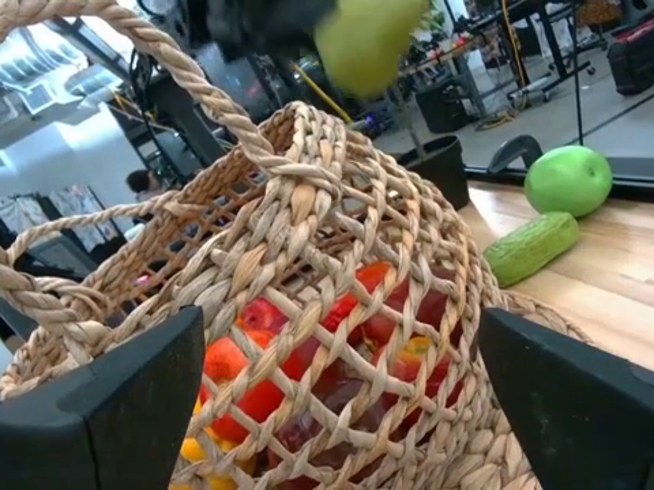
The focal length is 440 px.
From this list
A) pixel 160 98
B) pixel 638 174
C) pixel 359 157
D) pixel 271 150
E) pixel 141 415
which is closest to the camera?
pixel 141 415

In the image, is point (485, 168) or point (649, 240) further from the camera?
point (485, 168)

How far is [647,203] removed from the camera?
18.58 inches

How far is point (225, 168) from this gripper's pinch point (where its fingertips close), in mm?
307

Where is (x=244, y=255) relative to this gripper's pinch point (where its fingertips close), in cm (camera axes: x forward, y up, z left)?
(6.2, 1.5, 3.8)

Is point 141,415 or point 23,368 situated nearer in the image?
point 141,415

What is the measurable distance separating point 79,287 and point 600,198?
0.52m

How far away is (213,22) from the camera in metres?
0.39

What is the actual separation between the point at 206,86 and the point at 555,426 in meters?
0.17

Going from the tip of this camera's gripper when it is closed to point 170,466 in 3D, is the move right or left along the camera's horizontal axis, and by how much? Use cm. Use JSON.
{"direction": "left", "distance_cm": 3.5}

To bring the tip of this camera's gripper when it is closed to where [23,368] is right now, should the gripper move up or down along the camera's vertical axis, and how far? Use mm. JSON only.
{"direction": "down", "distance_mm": 63}

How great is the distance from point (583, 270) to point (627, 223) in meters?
0.09

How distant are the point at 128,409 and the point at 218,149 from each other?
2.452 ft

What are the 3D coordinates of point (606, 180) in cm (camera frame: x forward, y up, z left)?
(48.2, 6.9, -29.9)

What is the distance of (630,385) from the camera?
0.225 feet

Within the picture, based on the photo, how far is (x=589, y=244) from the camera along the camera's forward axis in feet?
1.48

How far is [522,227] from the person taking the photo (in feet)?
1.55

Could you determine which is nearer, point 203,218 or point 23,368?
point 23,368

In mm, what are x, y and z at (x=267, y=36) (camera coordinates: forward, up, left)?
(386, 184, 53)

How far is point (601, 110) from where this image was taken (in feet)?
12.11

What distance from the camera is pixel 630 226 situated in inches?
17.70

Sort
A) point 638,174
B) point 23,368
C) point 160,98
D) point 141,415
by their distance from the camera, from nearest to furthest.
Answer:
point 141,415, point 23,368, point 638,174, point 160,98

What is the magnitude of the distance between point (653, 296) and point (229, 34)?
41.2cm

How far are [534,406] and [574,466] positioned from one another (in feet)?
0.04

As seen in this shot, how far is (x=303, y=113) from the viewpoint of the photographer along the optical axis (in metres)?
0.26

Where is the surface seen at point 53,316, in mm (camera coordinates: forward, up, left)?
(159, -27, 102)

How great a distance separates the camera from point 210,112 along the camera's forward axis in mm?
188
